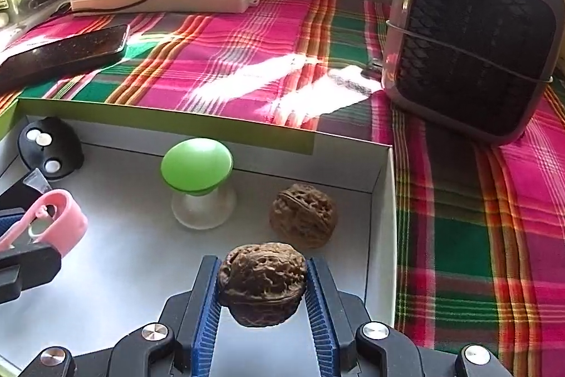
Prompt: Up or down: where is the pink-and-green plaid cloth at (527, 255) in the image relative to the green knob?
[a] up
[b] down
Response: [b]

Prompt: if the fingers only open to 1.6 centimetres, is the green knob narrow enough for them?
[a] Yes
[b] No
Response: [b]

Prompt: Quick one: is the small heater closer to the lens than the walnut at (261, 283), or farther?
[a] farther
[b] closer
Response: [a]

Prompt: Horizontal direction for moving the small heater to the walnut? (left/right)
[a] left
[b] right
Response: [a]

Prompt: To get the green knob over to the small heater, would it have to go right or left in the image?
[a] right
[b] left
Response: [a]

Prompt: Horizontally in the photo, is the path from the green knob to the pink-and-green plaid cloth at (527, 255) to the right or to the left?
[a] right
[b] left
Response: [a]

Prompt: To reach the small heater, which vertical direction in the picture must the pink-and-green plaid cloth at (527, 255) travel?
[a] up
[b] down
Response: [a]

